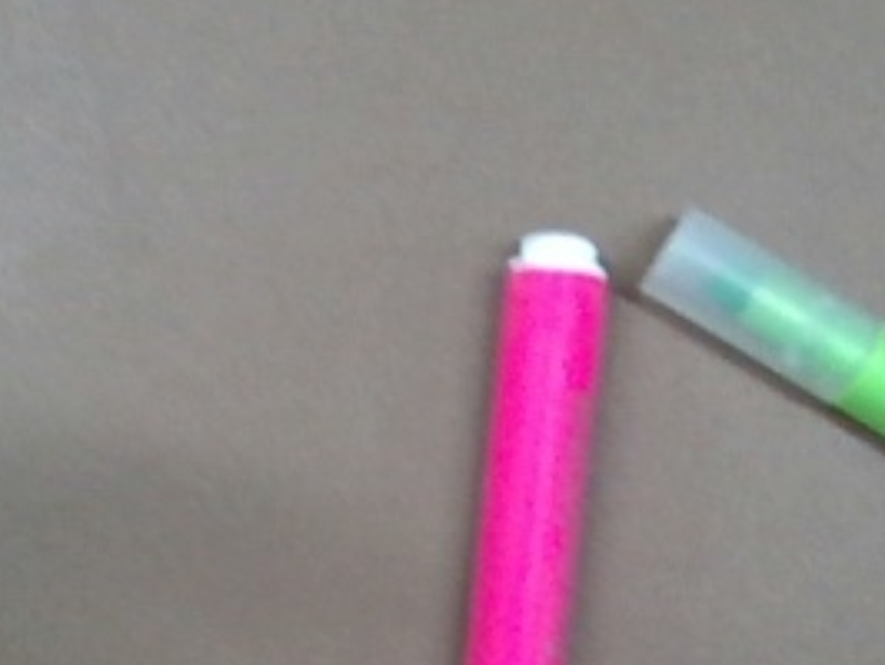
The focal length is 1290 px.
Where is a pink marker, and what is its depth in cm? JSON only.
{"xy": [517, 653], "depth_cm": 20.4}
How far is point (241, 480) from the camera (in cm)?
21.9
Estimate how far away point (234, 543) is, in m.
0.219
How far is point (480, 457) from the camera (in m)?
0.215
